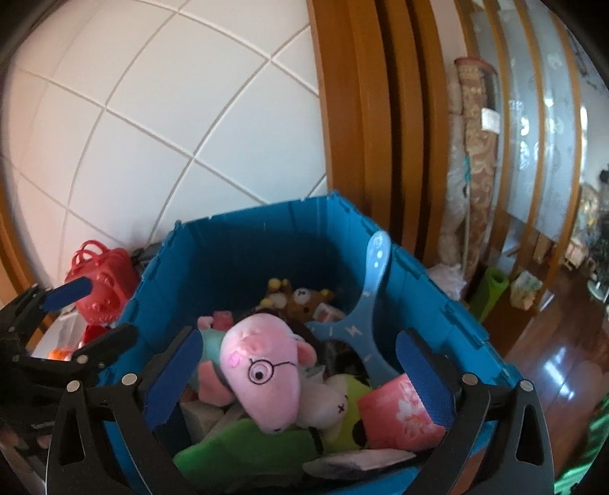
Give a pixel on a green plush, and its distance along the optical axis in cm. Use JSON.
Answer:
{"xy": [251, 442], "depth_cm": 18.0}

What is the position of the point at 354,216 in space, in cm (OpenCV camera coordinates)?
(10.2, -8.3, 42.9)

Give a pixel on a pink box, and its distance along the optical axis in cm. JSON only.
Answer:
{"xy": [400, 407], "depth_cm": 18.5}

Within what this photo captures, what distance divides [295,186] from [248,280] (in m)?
0.377

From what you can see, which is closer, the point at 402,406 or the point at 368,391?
the point at 402,406

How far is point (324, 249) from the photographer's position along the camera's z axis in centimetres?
60.4

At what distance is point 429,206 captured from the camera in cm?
79.9

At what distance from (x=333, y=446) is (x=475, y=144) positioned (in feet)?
3.491

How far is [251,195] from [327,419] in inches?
28.08

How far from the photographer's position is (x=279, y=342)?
210 mm

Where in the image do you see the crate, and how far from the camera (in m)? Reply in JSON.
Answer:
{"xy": [244, 251], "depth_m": 0.575}

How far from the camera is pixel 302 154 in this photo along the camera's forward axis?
734 mm

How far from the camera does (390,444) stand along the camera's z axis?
0.171 metres

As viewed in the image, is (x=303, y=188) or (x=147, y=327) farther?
(x=303, y=188)

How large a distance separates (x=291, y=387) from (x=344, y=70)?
765mm

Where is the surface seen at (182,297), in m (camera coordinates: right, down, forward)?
(-0.228, 0.072, 0.411)

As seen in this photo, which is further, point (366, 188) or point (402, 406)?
point (366, 188)

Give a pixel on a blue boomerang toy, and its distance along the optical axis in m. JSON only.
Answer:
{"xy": [365, 305], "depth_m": 0.328}

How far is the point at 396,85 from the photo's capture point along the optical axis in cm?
55.1

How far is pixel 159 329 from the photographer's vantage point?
0.302m

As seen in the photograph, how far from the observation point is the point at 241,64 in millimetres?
528
